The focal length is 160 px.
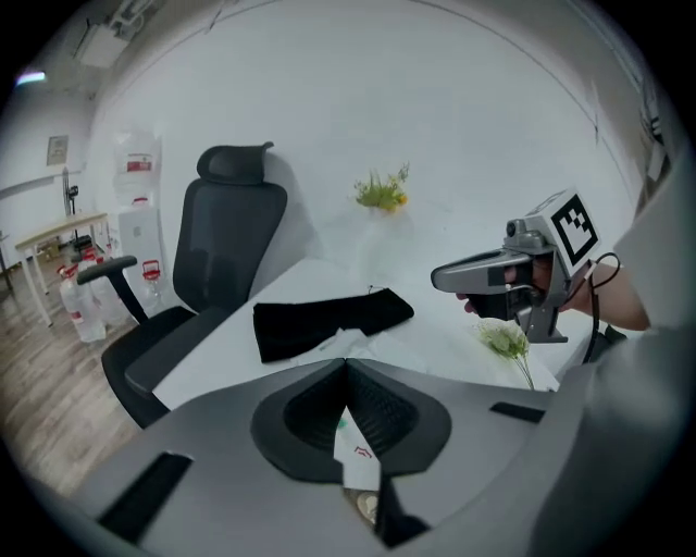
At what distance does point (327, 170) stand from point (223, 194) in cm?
39.6

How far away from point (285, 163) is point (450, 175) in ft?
1.986

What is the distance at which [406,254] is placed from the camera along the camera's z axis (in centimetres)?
59.4

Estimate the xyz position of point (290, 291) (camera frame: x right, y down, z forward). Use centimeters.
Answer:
(-14.2, 3.0, 39.7)

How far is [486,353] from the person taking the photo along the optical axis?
31.5cm

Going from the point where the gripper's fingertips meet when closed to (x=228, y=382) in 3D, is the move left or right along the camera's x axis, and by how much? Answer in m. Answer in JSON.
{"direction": "left", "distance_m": 0.163}

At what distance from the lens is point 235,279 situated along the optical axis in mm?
506

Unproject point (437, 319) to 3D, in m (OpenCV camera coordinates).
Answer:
(0.253, 0.114, 0.421)

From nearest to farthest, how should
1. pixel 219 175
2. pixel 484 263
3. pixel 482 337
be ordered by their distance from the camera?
pixel 484 263
pixel 482 337
pixel 219 175

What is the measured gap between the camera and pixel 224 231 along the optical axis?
493 millimetres

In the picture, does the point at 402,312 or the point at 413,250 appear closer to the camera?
the point at 402,312

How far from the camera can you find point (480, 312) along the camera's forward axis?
0.159 meters

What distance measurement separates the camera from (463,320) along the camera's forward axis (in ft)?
1.439

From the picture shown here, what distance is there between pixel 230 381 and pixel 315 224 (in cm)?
55.1

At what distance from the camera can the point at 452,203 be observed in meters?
0.503

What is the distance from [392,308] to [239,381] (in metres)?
0.345

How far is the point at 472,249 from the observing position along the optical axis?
1.802 ft

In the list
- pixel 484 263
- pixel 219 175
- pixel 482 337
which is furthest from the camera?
pixel 219 175

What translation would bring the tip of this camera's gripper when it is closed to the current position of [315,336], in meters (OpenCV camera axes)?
(-0.062, 0.045, 0.156)

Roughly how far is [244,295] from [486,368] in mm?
726

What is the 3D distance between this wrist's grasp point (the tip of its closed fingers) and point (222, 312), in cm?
34.5

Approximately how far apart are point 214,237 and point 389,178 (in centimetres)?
62.5

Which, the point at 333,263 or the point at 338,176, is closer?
the point at 338,176

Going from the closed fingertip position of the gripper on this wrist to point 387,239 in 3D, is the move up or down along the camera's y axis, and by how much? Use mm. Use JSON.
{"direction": "up", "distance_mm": 198}

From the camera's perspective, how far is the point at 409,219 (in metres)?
0.549

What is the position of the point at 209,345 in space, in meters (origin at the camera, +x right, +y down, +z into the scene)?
(-0.213, 0.103, 0.199)
